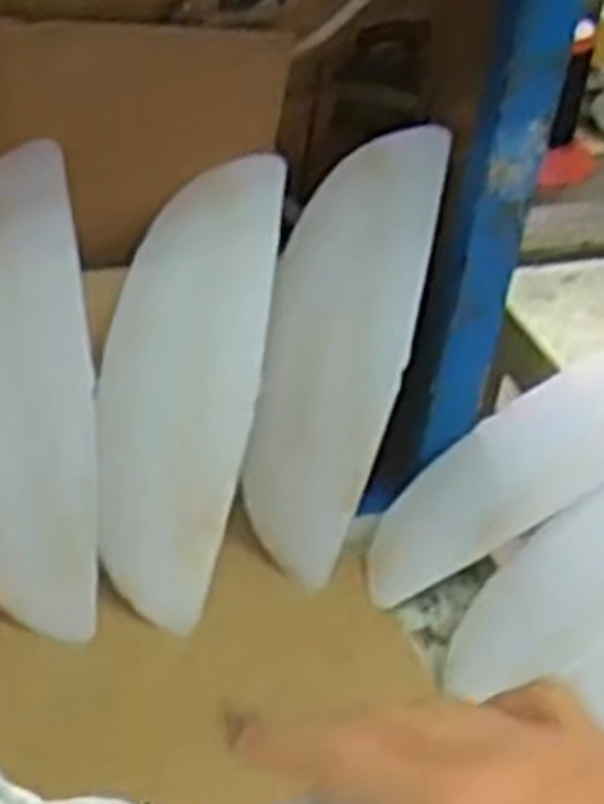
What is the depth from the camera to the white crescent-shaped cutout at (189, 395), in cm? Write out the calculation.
Edge pixels: (234, 160), (157, 627)
True size across the line of sight ≈ 22.2 cm
Apparent size = √((234 - 157)² + (627 - 160)²) = 473 px
Focal length ≈ 1350 px
Depth = focal length · true size / apparent size = 1350 · 22.2 / 473 = 63.4 cm
